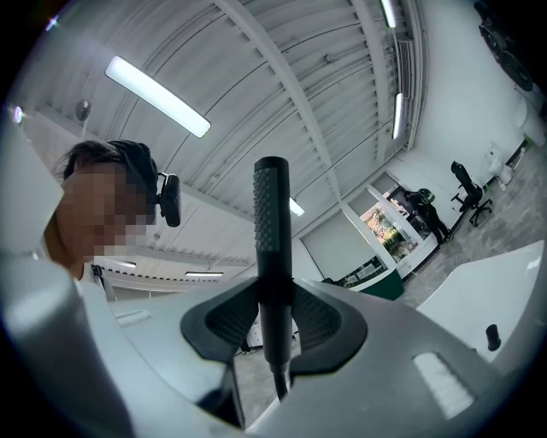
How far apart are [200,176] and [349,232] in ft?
11.72

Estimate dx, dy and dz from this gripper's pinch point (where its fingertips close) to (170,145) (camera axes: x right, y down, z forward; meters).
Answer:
(-1.204, -0.852, 0.977)

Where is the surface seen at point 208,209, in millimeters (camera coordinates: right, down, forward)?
(-1089, -106, 1852)

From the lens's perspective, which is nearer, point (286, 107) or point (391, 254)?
point (286, 107)

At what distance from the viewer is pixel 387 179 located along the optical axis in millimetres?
2969

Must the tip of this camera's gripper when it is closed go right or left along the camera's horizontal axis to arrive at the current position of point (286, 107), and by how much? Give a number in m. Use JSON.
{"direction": "right", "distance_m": 0.115}

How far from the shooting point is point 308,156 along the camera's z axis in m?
2.09

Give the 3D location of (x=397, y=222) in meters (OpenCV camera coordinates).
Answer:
(3.026, 0.174, 2.548)

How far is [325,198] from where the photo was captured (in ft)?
10.95

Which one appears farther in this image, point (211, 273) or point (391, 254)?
point (211, 273)

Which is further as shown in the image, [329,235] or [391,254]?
[329,235]

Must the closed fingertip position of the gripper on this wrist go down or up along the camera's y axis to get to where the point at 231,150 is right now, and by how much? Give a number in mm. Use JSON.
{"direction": "up", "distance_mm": 892}

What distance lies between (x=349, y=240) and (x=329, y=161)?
2197mm

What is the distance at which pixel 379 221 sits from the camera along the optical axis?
2.85 m

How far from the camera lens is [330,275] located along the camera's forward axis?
3.16m

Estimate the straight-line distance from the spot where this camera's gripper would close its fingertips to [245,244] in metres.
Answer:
3.51

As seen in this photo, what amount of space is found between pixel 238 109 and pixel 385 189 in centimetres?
390.1

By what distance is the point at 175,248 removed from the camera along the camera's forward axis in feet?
7.64

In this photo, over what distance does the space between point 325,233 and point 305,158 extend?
228.2 centimetres

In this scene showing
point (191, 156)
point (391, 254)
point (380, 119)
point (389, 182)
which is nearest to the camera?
point (191, 156)

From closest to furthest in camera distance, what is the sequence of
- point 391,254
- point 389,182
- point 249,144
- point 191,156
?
point 191,156 < point 249,144 < point 391,254 < point 389,182

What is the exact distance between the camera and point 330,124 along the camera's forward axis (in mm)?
1749

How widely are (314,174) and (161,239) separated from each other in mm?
3316

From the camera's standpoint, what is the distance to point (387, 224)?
8.900ft

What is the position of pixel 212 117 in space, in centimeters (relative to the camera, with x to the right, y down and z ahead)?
(-71.4, -106.9, 110.4)

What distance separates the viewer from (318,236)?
11.990ft

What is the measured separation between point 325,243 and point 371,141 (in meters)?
2.89
